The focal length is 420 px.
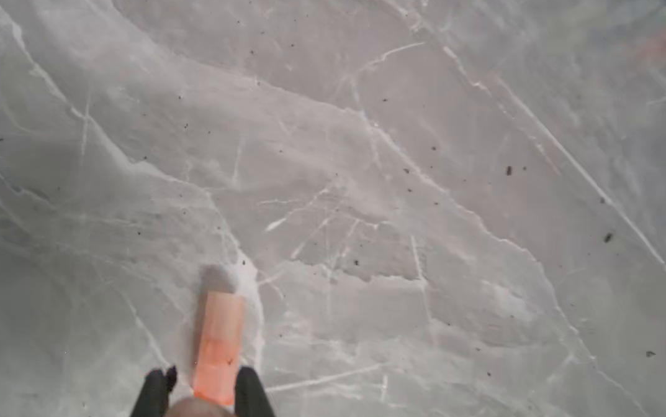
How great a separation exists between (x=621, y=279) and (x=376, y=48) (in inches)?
8.93

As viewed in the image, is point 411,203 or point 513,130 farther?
point 513,130

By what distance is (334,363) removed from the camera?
201mm

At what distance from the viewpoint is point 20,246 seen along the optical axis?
0.12 metres

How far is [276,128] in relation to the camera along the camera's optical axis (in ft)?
0.66

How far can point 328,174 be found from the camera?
0.707ft

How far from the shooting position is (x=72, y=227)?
0.14 m

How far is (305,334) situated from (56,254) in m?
0.11

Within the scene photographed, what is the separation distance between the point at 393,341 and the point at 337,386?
3.8 cm

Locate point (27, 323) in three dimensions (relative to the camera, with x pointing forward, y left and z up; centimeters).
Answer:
(12.4, 10.3, -3.8)

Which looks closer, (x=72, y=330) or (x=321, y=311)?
(x=72, y=330)

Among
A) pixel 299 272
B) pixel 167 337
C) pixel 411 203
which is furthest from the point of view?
pixel 411 203

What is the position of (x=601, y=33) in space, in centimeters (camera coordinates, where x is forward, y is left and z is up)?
(42.3, -21.6, 14.2)

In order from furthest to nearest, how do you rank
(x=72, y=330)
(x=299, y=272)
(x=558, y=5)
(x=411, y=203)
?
(x=558, y=5) > (x=411, y=203) > (x=299, y=272) > (x=72, y=330)

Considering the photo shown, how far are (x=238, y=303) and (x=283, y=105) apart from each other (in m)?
0.09

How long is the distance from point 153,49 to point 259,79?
5.4 centimetres

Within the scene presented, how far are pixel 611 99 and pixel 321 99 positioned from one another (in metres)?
0.29

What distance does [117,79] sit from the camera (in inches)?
6.04

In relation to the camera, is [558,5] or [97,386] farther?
[558,5]

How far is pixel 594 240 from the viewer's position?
348mm

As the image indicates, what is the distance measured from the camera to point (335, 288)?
0.21 meters

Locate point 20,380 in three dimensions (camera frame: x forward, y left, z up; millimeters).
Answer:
(121, 102, -55)

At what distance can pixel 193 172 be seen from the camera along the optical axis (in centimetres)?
17.0
